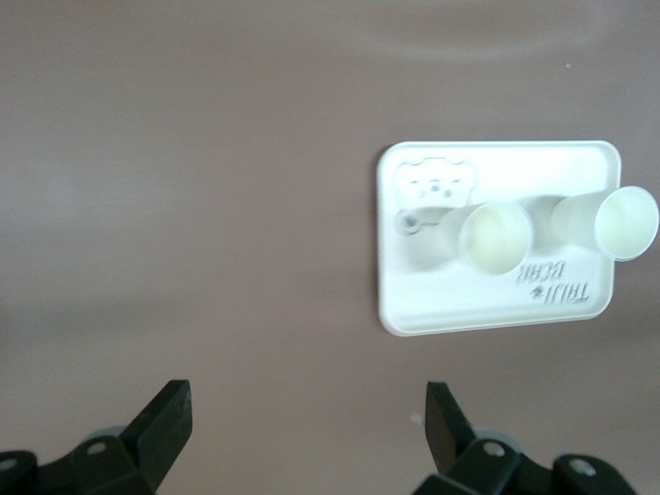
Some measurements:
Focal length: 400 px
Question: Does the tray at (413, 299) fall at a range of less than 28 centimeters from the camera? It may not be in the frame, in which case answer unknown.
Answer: no

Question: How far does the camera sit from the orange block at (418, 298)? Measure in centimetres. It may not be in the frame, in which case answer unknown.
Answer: unknown

